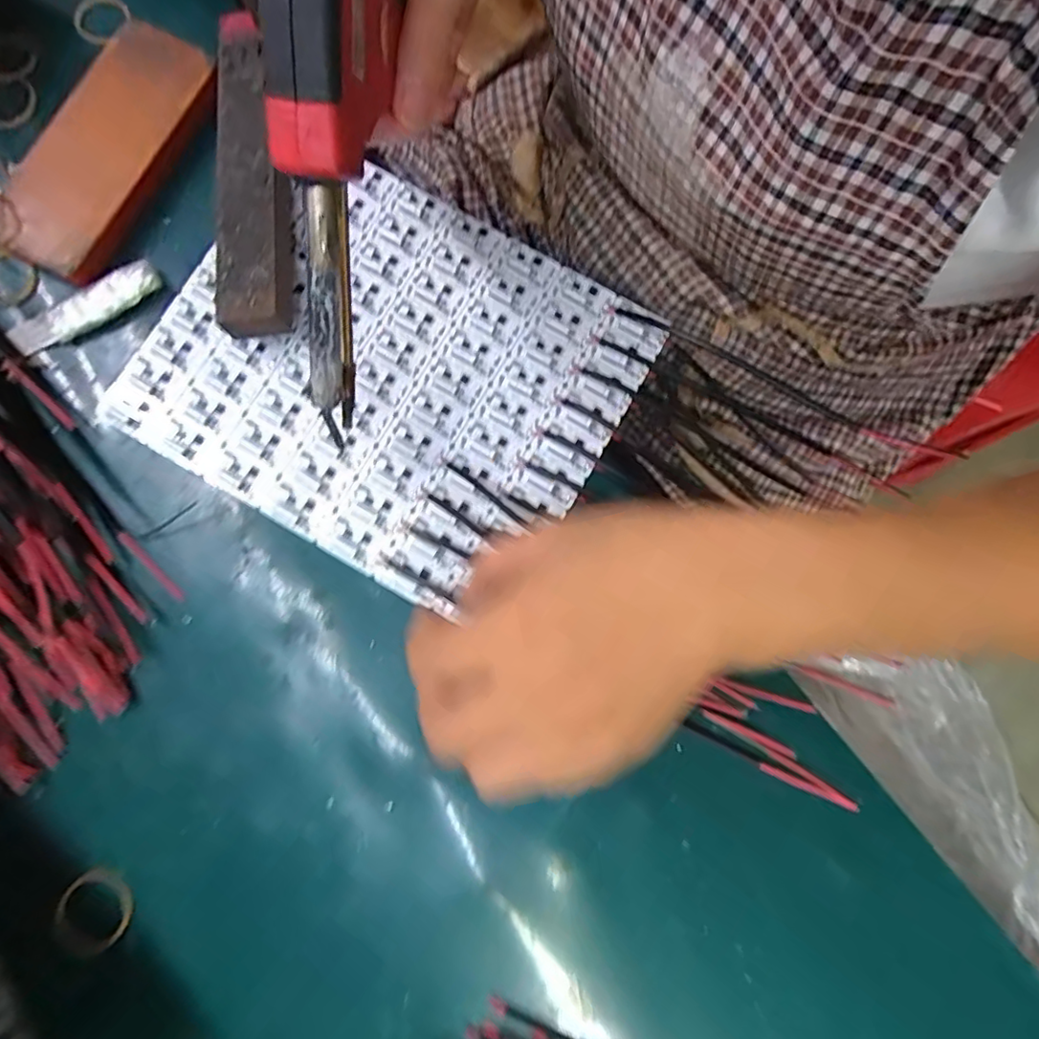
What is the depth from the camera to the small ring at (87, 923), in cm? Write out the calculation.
Edge pixels: (94, 867), (94, 957)
Physical span parallel to the image plane ≈ 4.2 cm
Apparent span = 957 − 867 = 90 px
Focal length ≈ 590 px
Depth = focal length × physical span ÷ apparent span = 590 × 4.2 ÷ 90 = 27.5 cm
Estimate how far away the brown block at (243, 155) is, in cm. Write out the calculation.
Edge pixels: (251, 14), (249, 339)
Physical span parallel to the image plane ≈ 17.7 cm
Apparent span = √((251 − 249)² + (339 − 14)²) = 325 px
Depth = focal length × physical span ÷ apparent span = 590 × 17.7 ÷ 325 = 32.1 cm
